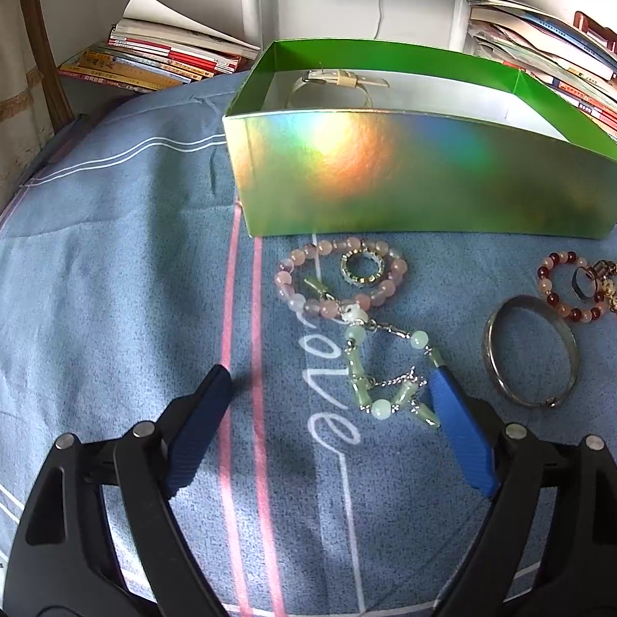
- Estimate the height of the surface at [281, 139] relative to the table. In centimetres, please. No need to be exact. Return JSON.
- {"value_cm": 6}
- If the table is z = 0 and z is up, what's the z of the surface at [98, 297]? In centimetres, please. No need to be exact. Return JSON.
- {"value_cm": 0}
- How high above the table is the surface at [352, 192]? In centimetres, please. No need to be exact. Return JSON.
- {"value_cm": 3}
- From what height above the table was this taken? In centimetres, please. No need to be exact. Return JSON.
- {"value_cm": 12}
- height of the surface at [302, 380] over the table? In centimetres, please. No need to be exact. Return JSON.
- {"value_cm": 0}
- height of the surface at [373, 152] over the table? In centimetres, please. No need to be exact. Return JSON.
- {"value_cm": 5}
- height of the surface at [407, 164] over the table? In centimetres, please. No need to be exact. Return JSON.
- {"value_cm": 5}
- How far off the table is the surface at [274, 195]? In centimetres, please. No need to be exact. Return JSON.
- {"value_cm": 3}
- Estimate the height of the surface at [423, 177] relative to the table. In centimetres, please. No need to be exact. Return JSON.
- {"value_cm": 4}
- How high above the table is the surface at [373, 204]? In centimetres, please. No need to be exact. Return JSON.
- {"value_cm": 2}
